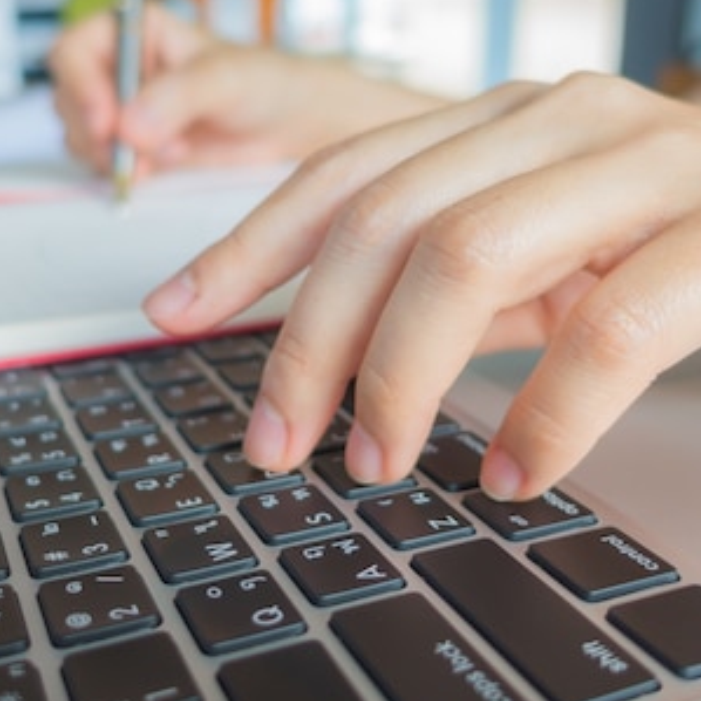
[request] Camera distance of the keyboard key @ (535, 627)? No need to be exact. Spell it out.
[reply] Sixteen centimetres
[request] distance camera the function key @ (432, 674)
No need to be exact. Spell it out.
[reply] Sixteen centimetres
